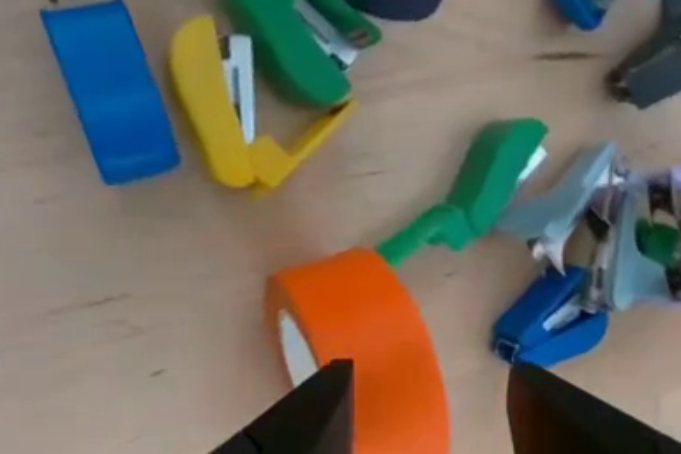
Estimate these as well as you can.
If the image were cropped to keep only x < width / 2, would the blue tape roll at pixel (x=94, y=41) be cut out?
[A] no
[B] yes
[A]
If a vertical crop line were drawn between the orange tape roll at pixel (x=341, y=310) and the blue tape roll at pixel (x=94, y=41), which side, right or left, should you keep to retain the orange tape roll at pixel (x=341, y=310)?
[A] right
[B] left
[A]
